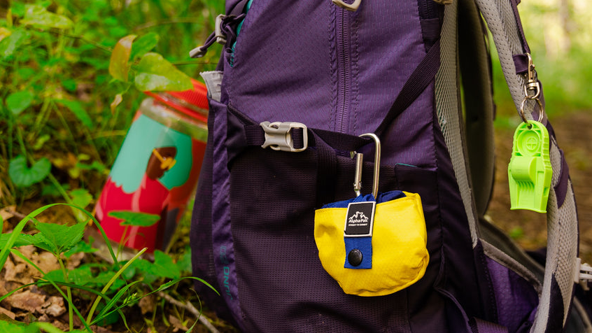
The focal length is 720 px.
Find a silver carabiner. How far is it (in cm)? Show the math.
Location: (361, 168)
Edge pixels: (359, 196), (373, 133)
Size in the image = √((373 − 359)² + (196 − 133)²) = 65 px
Physical size ≈ 5.0 cm
Distance = focal length × physical size / size in the image = 720 × 5.0 / 65 = 55.4 cm
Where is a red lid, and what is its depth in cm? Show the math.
Location: (186, 99)
Edge pixels: (145, 93), (208, 101)
Size in the image = √((208 − 145)² + (101 − 93)²) = 64 px
Physical size ≈ 6.0 cm
Distance = focal length × physical size / size in the image = 720 × 6.0 / 64 = 67.5 cm
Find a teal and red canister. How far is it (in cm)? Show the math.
Location: (154, 170)
Edge pixels: (124, 245), (193, 79)
Size in the image = √((193 − 124)² + (245 − 79)²) = 180 px
Physical size ≈ 16.8 cm
Distance = focal length × physical size / size in the image = 720 × 16.8 / 180 = 67.2 cm
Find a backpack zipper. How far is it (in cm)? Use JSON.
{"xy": [344, 10], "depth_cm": 58.2}
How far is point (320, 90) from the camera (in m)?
0.59
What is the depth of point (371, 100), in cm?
57.2
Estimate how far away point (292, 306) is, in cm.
56.7
